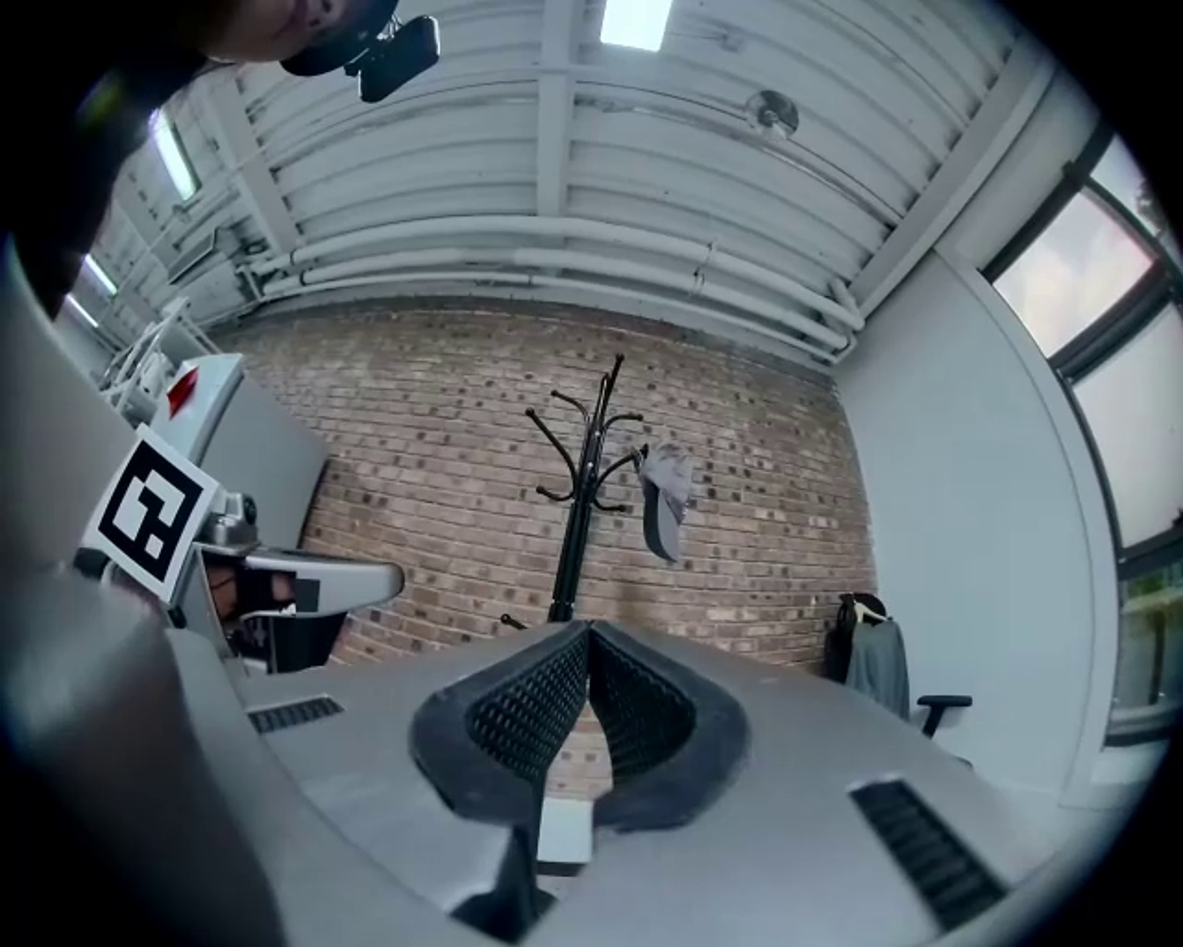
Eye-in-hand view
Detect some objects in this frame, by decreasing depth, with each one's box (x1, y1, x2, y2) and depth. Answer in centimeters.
- black coat rack: [501, 355, 649, 629], 70.4 cm
- gray cap: [640, 444, 693, 562], 55.4 cm

